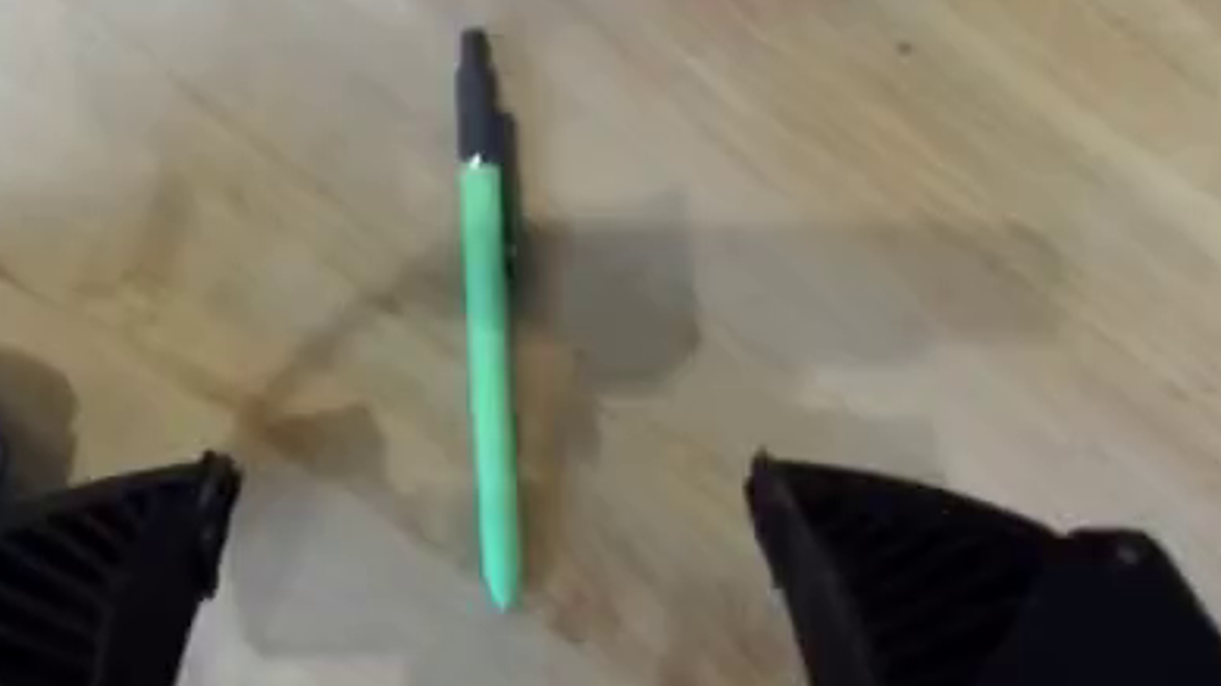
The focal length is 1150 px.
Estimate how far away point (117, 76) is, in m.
0.302
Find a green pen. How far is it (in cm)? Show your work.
Location: (483, 126)
Edges: (480, 32), (498, 605)
Size in pixels = sqrt((498 - 480)^2 + (605 - 32)^2) = 573 px
Actual size: about 15.1 cm
Depth = focal length * actual size / size in pixels = 1150 * 15.1 / 573 = 30.3 cm
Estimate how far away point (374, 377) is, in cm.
30.9
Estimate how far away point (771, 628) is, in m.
0.317
